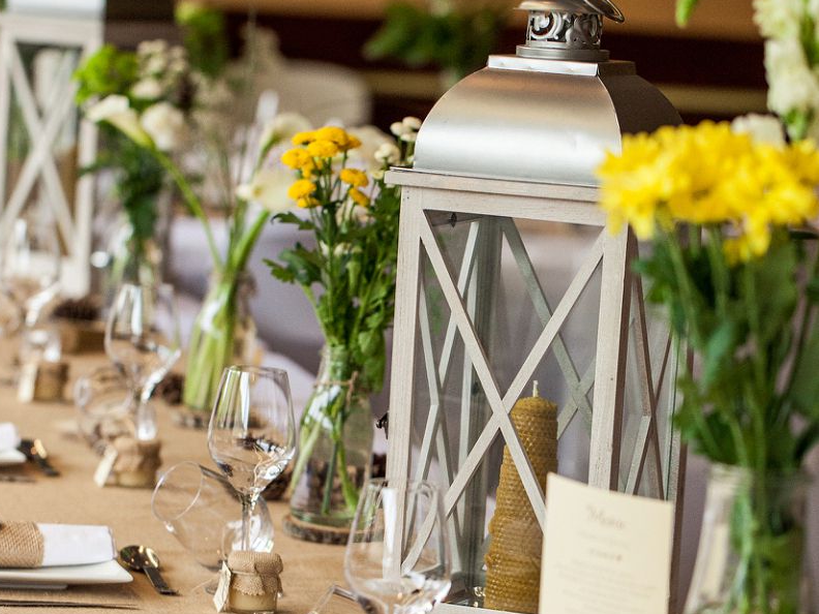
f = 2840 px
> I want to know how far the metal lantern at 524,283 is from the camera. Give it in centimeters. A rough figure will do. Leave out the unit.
224
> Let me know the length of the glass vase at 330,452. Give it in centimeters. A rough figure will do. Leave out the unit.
17
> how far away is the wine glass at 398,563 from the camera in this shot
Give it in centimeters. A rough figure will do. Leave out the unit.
195
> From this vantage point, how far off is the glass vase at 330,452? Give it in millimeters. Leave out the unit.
2498
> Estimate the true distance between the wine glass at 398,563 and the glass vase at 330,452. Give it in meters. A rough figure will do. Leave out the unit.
0.55
